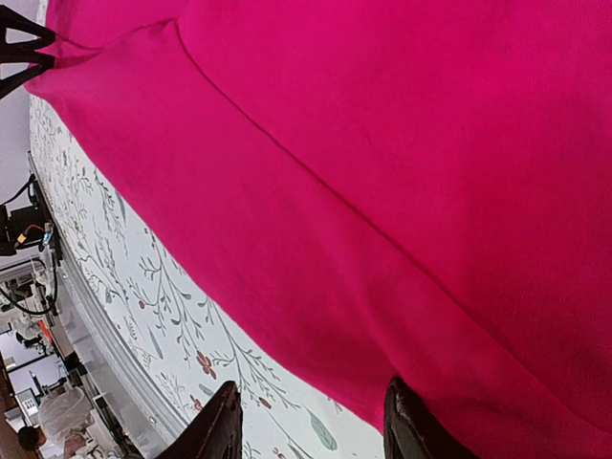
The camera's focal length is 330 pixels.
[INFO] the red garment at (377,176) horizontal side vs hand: right
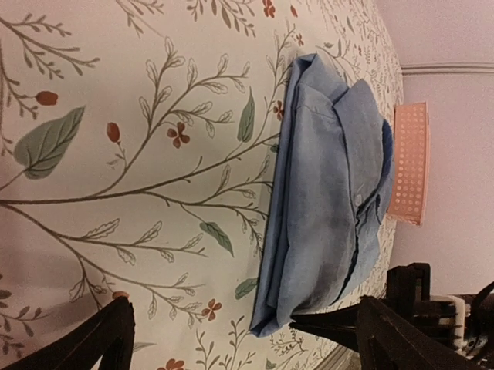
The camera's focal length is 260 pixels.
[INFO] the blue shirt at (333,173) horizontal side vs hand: right
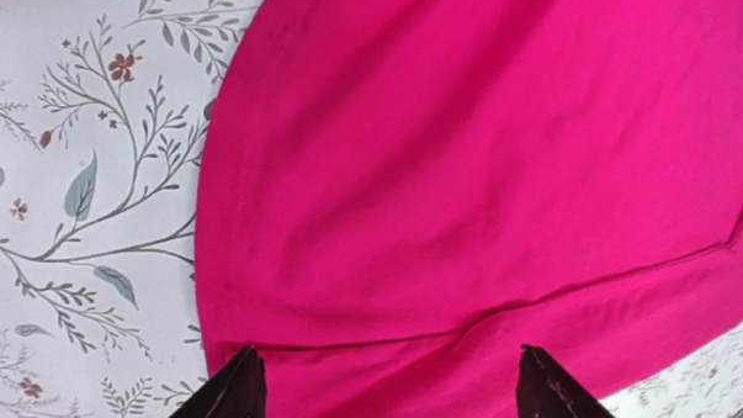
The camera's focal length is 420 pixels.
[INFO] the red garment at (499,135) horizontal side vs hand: right
